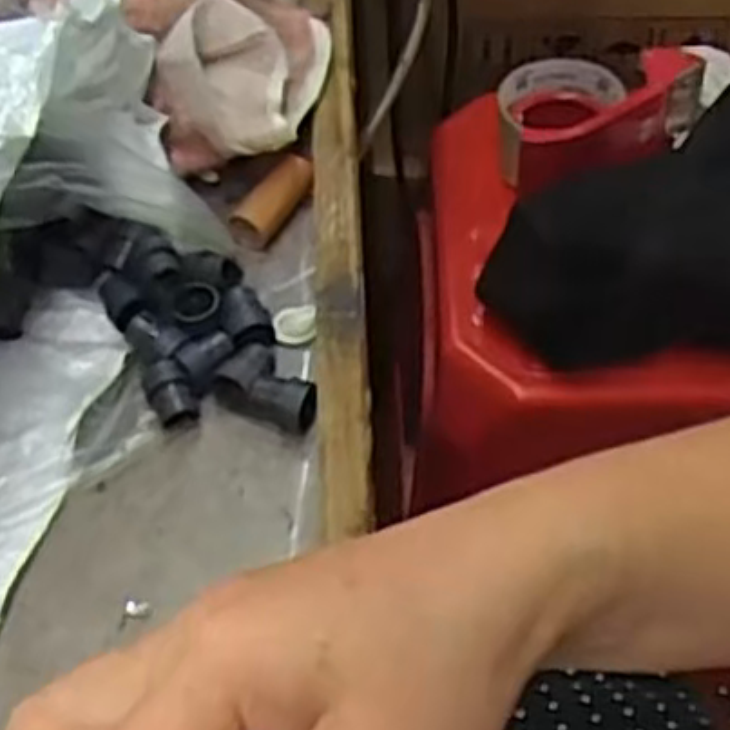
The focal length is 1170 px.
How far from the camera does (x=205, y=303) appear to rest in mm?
506

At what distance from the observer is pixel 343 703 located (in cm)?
25.0

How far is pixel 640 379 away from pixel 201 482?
32.9cm

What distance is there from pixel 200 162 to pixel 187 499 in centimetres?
16.9

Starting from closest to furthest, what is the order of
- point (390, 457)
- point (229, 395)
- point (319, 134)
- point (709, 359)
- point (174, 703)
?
point (174, 703) < point (229, 395) < point (319, 134) < point (709, 359) < point (390, 457)

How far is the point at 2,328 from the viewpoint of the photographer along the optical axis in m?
0.494

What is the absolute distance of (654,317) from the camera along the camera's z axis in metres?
0.674

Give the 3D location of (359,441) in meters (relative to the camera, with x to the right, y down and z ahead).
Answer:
(-0.002, 0.028, 0.445)

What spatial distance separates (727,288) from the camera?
658 mm

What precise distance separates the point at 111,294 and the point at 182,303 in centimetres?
3.1

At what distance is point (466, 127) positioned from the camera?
33.43 inches

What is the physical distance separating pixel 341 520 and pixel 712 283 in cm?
31.3

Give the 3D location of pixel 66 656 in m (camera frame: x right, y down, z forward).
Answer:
(-0.109, 0.105, 0.429)

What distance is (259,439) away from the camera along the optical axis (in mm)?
484

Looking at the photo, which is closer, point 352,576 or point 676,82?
point 352,576

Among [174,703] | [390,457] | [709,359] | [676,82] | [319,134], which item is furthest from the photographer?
[390,457]

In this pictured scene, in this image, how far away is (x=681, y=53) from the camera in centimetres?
79.3

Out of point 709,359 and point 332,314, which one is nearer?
point 332,314

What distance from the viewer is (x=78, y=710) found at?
0.885 ft

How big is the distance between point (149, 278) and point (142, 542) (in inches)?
4.51

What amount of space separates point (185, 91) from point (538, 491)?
30.2 cm

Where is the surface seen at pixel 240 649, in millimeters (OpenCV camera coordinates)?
(-27, 60, 252)
